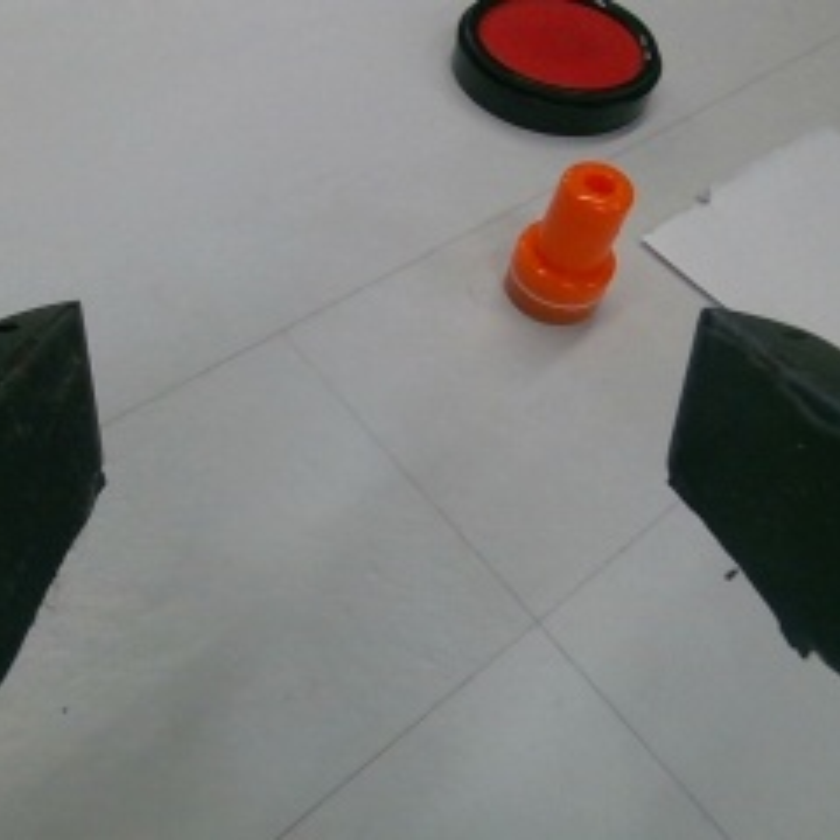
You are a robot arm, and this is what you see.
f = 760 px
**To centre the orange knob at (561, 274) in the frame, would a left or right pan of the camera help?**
Right.

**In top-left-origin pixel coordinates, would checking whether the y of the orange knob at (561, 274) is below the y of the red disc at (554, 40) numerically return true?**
No.

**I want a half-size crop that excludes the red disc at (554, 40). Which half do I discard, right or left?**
Right.

